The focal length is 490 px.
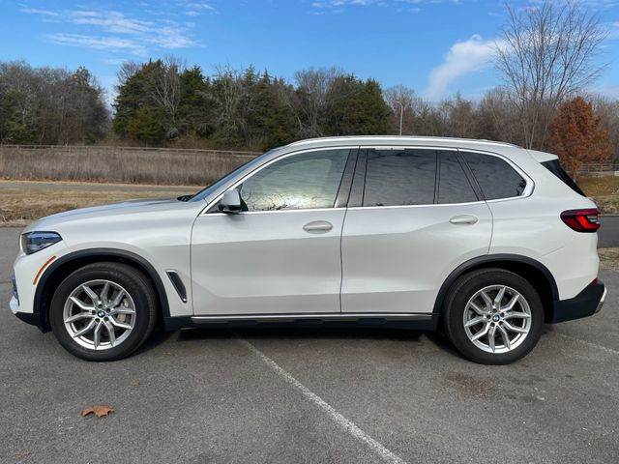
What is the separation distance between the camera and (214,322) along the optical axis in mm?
3986

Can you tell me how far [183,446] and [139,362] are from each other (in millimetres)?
1357

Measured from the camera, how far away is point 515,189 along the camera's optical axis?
4.08m

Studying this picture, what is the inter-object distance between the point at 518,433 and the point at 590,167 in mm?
53792

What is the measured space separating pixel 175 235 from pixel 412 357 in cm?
226

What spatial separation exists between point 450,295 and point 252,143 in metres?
62.4

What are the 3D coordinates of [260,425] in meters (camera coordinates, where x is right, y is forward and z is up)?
(-0.31, 3.10, -1.23)

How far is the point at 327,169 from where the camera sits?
13.5 ft

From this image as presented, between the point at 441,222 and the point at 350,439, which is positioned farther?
the point at 441,222

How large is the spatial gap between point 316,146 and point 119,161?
2689 centimetres

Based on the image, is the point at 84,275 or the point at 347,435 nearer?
the point at 347,435

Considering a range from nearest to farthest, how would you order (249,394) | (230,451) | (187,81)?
1. (230,451)
2. (249,394)
3. (187,81)

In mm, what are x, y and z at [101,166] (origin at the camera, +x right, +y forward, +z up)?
(-11961, 28047, 3746)

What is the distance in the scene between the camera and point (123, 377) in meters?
3.77

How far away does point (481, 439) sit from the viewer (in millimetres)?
2969

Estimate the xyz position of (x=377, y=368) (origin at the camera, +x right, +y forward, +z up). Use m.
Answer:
(0.55, 3.97, -1.11)

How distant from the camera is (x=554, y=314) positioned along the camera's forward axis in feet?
13.3

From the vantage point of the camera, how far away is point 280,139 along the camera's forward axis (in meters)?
63.0

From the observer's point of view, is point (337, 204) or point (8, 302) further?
point (8, 302)

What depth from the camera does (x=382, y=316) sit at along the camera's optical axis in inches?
158

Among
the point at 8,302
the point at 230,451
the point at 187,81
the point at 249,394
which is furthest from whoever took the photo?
the point at 187,81

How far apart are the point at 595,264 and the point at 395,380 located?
1941 mm

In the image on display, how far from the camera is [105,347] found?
4027 mm
